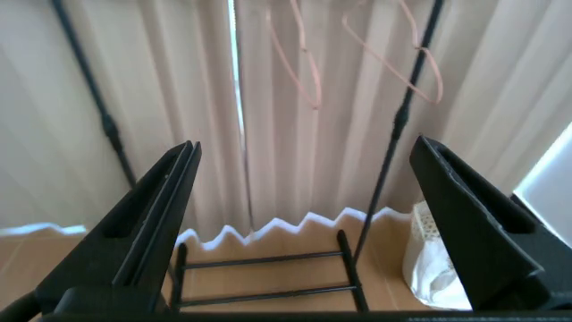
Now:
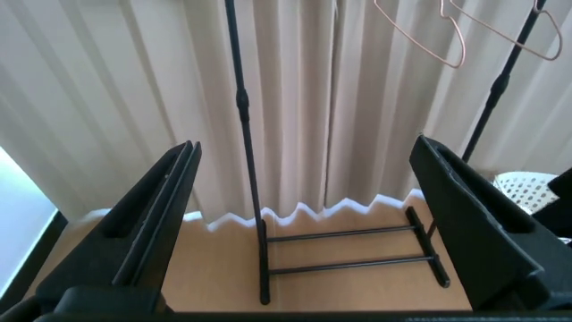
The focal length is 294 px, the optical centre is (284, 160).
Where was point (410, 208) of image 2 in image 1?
[340, 231]
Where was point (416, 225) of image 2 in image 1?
[344, 251]
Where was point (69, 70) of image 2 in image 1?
out of view
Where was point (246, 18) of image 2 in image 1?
[132, 29]
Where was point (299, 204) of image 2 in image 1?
[226, 227]
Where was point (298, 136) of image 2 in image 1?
[213, 157]
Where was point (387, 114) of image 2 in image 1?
[308, 136]
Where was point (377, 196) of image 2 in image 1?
[307, 216]
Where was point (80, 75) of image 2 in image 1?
out of view
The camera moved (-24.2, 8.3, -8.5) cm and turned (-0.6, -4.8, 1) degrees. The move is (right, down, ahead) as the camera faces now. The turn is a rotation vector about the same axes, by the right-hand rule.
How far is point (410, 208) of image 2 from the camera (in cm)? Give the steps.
Same point in image 1: (340, 231)
Lens distortion: small
Corrected for the turn = (340, 231) rotated by (0.6, 4.8, -1) degrees = (367, 228)
Shift in x = 367 - 410 = -43 px
Pixels from centre = 367 - 284 = 83 px
Depth = (focal length * move right - pixels from centre * move ahead) / shift = (294 * (-24.2) - 83 * (-8.5)) / (-43) = (-7114.8 - (-705.5)) / (-43) = -6409.3 / (-43) = 149.1 cm
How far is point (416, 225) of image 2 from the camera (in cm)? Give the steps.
Same point in image 1: (344, 251)
Lens distortion: small
Corrected for the turn = (344, 251) rotated by (0.6, 4.8, -1) degrees = (372, 248)
Shift in x = 372 - 416 = -44 px
Pixels from centre = 372 - 284 = 88 px
Depth = (focal length * move right - pixels from centre * move ahead) / shift = (294 * (-24.2) - 88 * (-8.5)) / (-44) = (-7114.8 - (-748)) / (-44) = -6366.8 / (-44) = 144.7 cm
